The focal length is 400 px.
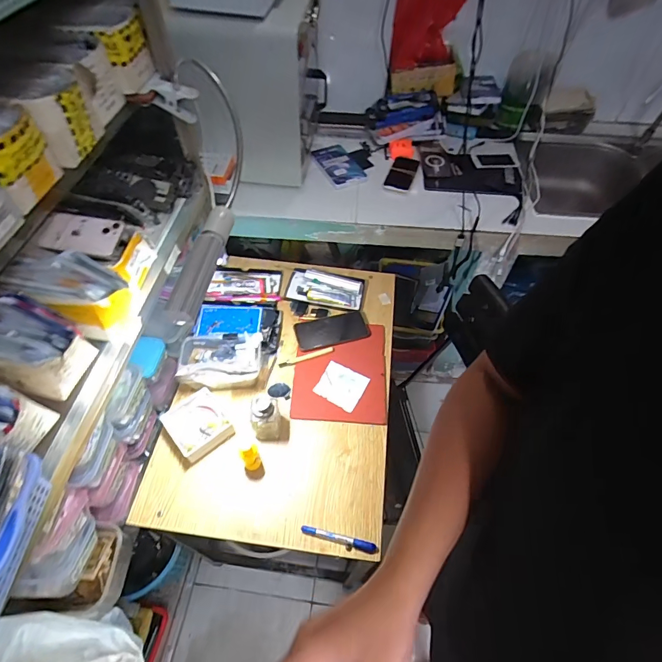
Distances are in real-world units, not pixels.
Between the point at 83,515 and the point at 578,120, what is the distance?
4.793 feet

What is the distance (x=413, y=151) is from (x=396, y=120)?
9.1 centimetres

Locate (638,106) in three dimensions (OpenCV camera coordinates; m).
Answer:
(0.828, -0.605, 1.087)

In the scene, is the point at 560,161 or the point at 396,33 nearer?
the point at 396,33

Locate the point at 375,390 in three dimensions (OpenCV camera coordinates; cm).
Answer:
(9.4, 12.6, 85.1)

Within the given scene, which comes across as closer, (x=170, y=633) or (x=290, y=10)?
(x=290, y=10)

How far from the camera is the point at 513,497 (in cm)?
44.1

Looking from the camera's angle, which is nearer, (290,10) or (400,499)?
(290,10)

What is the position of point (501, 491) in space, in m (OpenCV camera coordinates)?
(0.190, 0.179, 0.450)

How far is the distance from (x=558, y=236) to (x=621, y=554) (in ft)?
2.439

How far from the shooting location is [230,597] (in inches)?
48.62

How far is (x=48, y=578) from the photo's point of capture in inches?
26.57

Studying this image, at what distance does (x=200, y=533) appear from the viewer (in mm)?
702

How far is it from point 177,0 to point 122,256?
53.5 centimetres

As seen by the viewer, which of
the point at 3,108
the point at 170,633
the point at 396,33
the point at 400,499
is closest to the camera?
the point at 3,108

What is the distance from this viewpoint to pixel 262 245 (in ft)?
4.264

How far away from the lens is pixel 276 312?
37.25 inches

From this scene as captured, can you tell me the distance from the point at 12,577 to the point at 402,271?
122.8 centimetres

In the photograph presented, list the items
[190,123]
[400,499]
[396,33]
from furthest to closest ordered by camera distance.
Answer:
1. [400,499]
2. [396,33]
3. [190,123]

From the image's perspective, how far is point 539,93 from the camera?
1.039m

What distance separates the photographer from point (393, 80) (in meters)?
1.007

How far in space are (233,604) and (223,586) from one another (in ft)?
0.198

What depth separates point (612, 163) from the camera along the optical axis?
1101 millimetres
